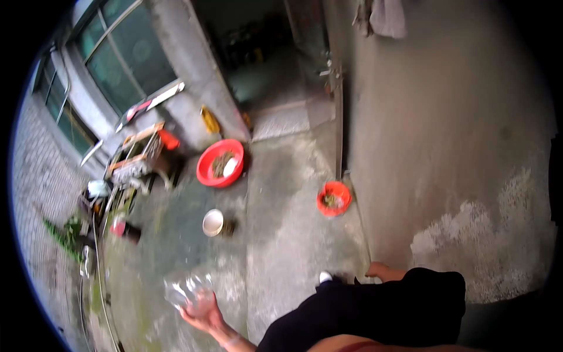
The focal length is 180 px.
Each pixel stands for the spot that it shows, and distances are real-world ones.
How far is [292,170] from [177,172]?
156.3cm

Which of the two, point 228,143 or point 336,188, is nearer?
point 336,188

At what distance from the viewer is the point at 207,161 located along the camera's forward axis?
6.537 ft

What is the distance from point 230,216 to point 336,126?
4.242 ft

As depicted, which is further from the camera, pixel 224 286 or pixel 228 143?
pixel 228 143

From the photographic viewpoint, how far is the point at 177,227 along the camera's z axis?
1.745 metres

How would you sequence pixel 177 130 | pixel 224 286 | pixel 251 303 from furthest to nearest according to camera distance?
pixel 177 130, pixel 224 286, pixel 251 303

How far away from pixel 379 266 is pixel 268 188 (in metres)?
1.355

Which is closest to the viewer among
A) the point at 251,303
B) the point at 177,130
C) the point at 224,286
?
the point at 251,303

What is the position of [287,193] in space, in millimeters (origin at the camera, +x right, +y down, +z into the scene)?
(-6, 137, 1655)

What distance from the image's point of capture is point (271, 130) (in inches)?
84.71

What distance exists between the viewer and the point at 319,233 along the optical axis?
1390 millimetres

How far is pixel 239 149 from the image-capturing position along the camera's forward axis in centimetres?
193.4

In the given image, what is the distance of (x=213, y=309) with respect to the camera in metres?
0.346

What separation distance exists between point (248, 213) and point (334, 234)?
802 mm

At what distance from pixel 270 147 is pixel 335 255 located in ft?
4.383

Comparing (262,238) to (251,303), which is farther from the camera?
(262,238)

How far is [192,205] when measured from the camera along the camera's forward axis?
6.207 ft

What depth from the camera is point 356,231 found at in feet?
4.253

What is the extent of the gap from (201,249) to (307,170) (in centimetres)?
131.2

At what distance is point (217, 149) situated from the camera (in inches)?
79.67

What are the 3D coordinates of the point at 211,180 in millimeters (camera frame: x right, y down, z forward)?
(-847, 12, 1872)

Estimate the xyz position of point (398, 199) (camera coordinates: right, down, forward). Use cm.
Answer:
(47.6, 8.7, 66.2)
